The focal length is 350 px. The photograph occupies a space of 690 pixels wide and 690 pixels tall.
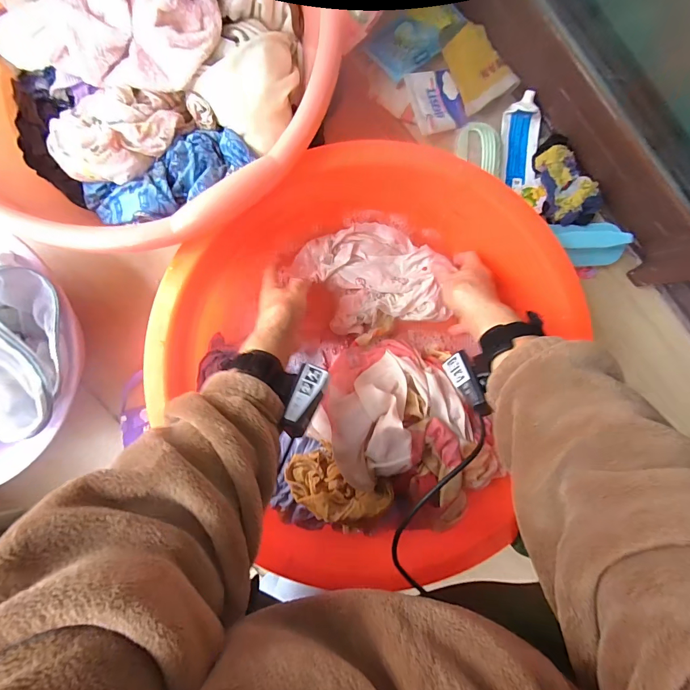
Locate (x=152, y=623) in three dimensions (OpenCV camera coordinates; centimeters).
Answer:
(-8.5, 12.4, 15.7)

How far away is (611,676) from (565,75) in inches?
22.22

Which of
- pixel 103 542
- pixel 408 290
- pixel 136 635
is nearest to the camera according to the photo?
pixel 136 635

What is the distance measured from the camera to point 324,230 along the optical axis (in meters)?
0.517

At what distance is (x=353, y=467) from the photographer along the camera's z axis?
397 mm

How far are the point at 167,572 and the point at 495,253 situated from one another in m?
0.483

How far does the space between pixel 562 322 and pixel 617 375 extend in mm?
166

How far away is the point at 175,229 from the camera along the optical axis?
0.366m

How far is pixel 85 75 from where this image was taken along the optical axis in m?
0.406

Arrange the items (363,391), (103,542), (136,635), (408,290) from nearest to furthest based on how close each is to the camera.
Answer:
1. (136,635)
2. (103,542)
3. (363,391)
4. (408,290)

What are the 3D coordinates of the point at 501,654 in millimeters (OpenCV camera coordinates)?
(79, 156, 179)

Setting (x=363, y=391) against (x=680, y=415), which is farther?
(x=680, y=415)

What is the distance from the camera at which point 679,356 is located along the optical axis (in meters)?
0.539

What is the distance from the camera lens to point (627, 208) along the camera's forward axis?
1.627 ft

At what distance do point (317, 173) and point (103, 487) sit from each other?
0.363 metres

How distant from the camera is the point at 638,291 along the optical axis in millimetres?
514

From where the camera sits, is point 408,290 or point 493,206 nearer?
point 493,206

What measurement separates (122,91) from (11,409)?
1.241 feet

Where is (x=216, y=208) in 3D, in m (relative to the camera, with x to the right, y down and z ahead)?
(-0.136, -0.145, 0.375)

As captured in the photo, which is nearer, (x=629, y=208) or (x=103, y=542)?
(x=103, y=542)

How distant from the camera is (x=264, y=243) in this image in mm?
479

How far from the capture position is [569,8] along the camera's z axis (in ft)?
1.313

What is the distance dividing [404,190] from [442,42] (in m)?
0.200
